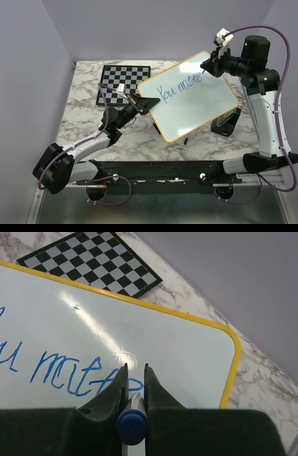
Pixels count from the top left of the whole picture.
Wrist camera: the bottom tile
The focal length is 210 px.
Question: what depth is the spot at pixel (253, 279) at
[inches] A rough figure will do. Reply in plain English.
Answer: The depth is 21 inches.

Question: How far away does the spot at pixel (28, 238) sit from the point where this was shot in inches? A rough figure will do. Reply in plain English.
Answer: It's about 26 inches away.

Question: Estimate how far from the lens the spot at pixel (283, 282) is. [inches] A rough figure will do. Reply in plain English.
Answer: Close to 19 inches.

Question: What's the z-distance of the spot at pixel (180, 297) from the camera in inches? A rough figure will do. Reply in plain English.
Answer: I'd estimate 27 inches.

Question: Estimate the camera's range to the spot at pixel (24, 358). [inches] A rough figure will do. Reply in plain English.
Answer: The spot at pixel (24, 358) sits about 9 inches away.

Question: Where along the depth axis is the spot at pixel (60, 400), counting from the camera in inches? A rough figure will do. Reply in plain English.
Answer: The depth is 8 inches.

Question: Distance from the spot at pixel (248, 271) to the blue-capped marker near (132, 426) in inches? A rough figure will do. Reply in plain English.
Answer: 23 inches

